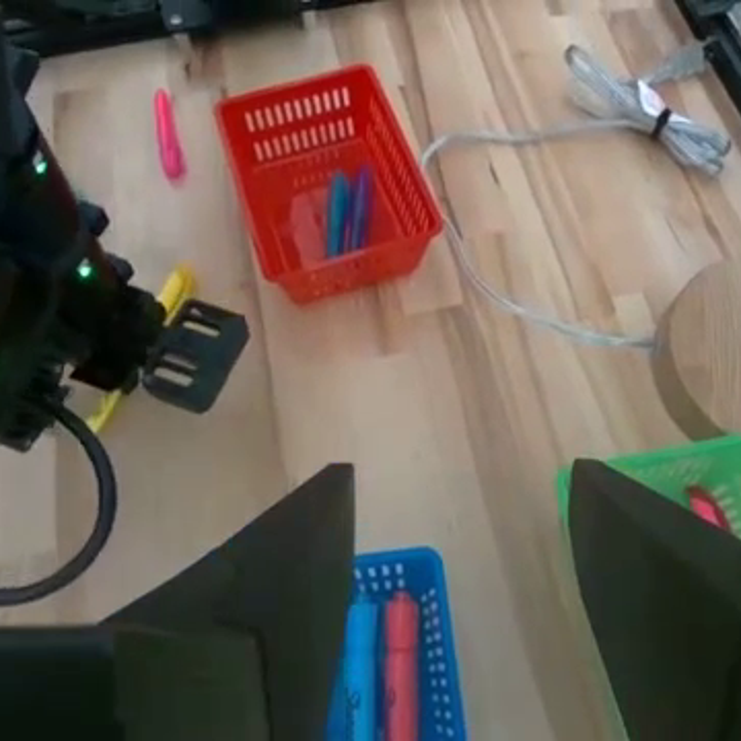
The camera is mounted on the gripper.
Relative to the camera, the blue basket seen at <406, 569> sits at a depth of 33.6 cm.
The alignment correction needed for the blue basket seen at <406, 569> in the tool frame is 0.9 cm to the left and 15.4 cm down.
